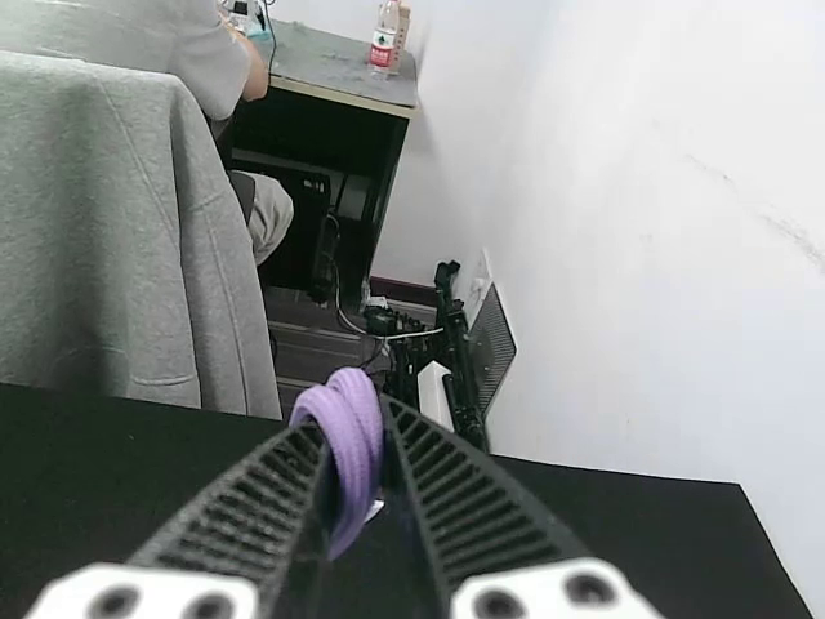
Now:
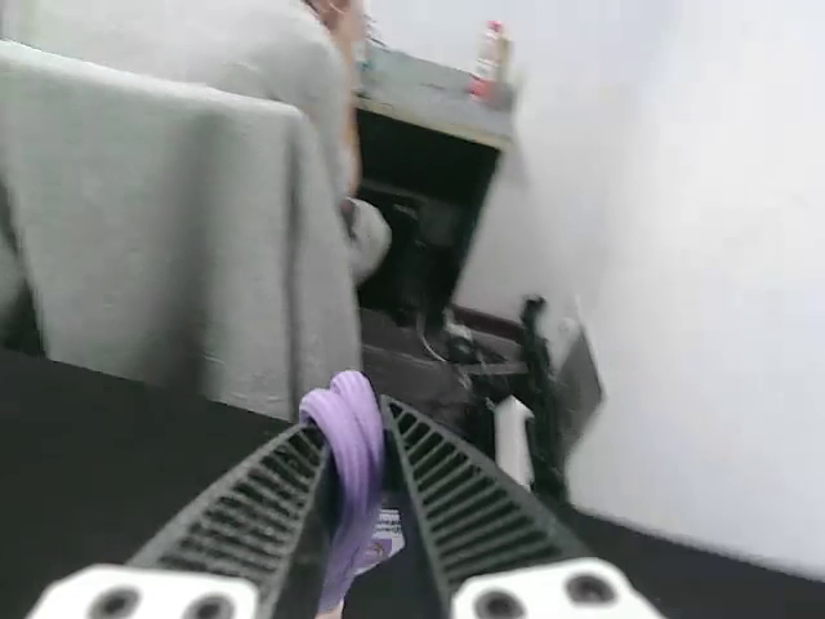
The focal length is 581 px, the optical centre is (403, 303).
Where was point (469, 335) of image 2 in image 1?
[385, 305]
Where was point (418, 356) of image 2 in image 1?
[337, 330]
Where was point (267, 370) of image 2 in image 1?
[170, 353]
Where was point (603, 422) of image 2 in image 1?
[516, 375]
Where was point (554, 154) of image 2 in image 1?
[456, 119]
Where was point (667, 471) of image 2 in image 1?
[572, 413]
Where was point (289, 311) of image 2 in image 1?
[187, 290]
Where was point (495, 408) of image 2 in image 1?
[416, 372]
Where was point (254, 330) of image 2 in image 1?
[152, 313]
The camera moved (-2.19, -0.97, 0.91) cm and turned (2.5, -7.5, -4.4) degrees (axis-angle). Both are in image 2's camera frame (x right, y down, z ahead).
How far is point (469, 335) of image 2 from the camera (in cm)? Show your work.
Match in image 1: (385, 305)
Lens distortion: small
Corrected for the turn = (385, 305) rotated by (-2.5, 7.5, 4.4) degrees = (460, 332)
Disparity in x = 460 - 469 = -9 px, too small to triangulate
Depth: about 190.7 cm
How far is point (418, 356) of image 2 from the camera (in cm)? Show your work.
Match in image 1: (337, 330)
Lens distortion: small
Corrected for the turn = (337, 330) rotated by (-2.5, 7.5, 4.4) degrees = (410, 353)
Disparity in x = 410 - 418 = -8 px, too small to triangulate
Depth: about 186.3 cm
